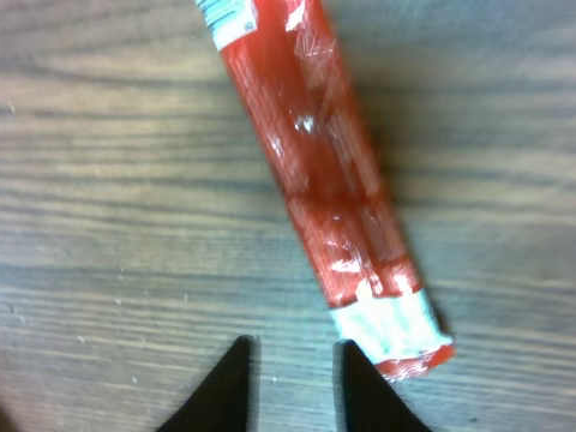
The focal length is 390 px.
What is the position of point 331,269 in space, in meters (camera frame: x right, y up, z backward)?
(0.014, -0.017, -0.121)

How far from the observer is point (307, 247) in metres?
0.121

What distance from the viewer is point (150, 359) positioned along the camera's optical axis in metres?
0.155

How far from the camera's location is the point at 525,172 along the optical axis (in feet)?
0.346

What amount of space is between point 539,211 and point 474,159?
0.025 m

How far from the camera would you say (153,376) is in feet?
0.518

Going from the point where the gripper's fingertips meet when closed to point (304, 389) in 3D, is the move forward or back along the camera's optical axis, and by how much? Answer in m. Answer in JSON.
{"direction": "forward", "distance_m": 0.051}

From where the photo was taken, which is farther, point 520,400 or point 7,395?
point 7,395

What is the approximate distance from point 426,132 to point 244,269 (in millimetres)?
72

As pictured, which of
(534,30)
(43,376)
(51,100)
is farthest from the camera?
(43,376)

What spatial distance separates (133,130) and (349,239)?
0.075 metres

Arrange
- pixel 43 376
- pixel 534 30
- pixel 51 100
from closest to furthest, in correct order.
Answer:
pixel 534 30 < pixel 51 100 < pixel 43 376

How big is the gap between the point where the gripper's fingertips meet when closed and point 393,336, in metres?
0.044

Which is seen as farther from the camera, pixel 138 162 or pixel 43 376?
pixel 43 376

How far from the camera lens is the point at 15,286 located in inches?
6.12

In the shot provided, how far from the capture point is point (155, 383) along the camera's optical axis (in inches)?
6.27

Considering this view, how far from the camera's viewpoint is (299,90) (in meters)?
0.104

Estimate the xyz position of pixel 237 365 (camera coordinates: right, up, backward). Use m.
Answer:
(-0.010, -0.029, -0.076)

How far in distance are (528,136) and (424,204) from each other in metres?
0.033

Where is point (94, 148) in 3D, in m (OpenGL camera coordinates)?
(-0.063, 0.022, -0.128)

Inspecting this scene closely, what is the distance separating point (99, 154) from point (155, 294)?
53 mm

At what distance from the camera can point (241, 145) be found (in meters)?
0.118

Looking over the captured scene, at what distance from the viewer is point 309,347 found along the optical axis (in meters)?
0.139

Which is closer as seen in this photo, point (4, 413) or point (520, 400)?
point (520, 400)

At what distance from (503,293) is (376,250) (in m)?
0.043

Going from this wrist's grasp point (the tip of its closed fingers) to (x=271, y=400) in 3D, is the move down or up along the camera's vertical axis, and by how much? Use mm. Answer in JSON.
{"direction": "down", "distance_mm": 37}

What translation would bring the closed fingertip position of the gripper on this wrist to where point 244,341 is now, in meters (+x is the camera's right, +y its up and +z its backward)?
(-0.013, 0.006, 0.006)
